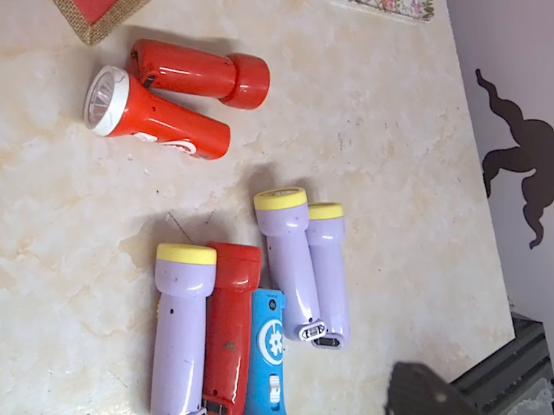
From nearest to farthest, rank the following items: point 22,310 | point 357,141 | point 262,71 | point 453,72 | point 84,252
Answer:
point 22,310 → point 84,252 → point 262,71 → point 357,141 → point 453,72

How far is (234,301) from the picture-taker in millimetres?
383

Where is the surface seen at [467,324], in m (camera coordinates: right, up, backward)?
(0.228, -0.131, -0.697)

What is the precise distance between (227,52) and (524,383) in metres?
0.611

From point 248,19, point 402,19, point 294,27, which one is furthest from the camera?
point 402,19

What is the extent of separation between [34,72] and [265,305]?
0.838 feet

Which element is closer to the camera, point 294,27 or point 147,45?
point 147,45

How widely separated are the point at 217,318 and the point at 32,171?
6.95 inches

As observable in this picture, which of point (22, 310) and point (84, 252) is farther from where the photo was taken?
point (84, 252)

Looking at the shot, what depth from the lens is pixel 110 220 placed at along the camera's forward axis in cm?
34.5

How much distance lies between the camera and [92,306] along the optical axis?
333 millimetres

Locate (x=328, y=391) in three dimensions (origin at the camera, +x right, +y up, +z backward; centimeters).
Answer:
(4.2, -16.1, -50.6)

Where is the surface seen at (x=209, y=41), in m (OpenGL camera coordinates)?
(-0.062, 0.145, -0.422)

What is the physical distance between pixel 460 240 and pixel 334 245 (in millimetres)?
301

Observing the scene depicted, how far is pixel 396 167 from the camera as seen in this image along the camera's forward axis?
61.8 cm

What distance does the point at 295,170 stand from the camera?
49.5 cm

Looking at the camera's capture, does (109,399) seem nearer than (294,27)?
Yes

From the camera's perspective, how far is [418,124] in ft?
2.169

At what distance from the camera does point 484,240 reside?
750 mm

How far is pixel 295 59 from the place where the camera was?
50.5cm

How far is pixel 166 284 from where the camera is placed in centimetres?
34.6

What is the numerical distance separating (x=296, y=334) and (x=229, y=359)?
0.080 m

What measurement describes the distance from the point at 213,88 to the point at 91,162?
11.8 centimetres
